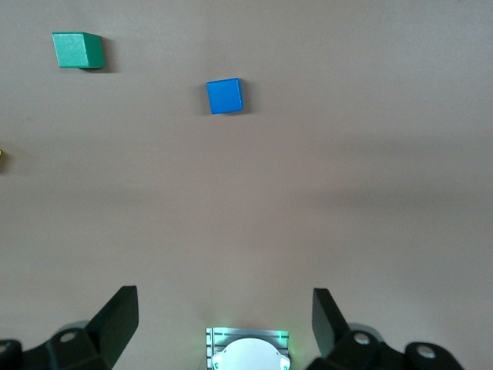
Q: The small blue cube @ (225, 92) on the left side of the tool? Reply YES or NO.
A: YES
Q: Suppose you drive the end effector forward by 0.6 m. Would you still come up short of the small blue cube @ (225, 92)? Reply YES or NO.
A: NO
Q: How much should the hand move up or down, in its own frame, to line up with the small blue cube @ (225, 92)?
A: Up: 0.170 m
